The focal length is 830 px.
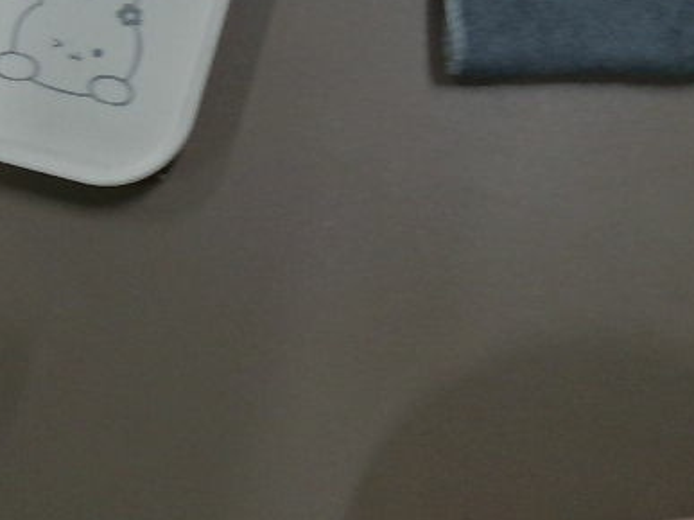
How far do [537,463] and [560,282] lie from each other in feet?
0.238

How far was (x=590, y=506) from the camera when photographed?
33.4 centimetres

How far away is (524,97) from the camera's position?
1.154 feet

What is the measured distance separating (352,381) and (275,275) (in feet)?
0.171

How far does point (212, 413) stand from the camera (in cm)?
32.5

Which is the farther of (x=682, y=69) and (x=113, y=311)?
(x=682, y=69)

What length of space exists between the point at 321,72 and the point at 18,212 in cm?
13.7

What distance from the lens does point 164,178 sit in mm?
335

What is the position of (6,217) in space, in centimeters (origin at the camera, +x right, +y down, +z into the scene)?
(-13.8, -1.7, 32.7)

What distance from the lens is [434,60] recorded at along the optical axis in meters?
0.350

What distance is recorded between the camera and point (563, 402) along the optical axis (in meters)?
0.338

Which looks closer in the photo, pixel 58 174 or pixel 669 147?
pixel 58 174

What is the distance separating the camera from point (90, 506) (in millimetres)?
317

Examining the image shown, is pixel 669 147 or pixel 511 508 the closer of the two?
pixel 511 508

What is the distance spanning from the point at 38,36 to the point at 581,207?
23.7cm

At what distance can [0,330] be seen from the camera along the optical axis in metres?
0.322

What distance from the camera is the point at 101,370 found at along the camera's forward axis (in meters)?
0.323

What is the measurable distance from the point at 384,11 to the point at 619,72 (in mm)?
102

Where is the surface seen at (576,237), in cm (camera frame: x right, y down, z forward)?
(9.4, -0.9, 34.7)

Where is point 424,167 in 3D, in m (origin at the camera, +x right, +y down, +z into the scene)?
(0.032, -0.038, 0.345)

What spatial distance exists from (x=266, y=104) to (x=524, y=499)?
18.8 centimetres
